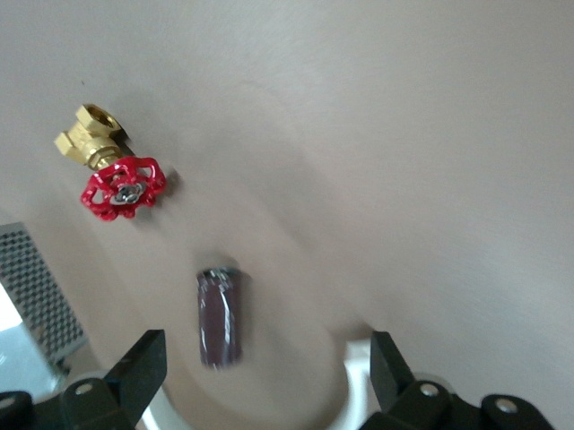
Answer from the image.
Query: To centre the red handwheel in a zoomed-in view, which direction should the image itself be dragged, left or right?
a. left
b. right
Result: b
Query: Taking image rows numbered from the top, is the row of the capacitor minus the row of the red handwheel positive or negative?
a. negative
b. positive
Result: b
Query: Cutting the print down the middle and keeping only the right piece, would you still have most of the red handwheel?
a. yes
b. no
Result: b
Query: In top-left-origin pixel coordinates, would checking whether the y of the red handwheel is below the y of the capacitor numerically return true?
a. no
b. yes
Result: b
